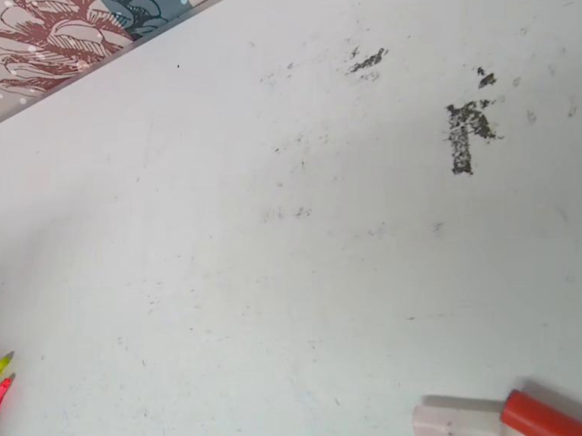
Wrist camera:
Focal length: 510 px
In this photo, of the spot at pixel [37, 71] and the spot at pixel [482, 310], the one closer to the camera is the spot at pixel [482, 310].
The spot at pixel [244, 249] and the spot at pixel [93, 52] differ in depth, and the closer of them is the spot at pixel [244, 249].
In the depth comparison of the spot at pixel [447, 380] and the spot at pixel [7, 86], the closer one is the spot at pixel [447, 380].
The distance between the lens and the spot at pixel [64, 36] is 57.3 centimetres.
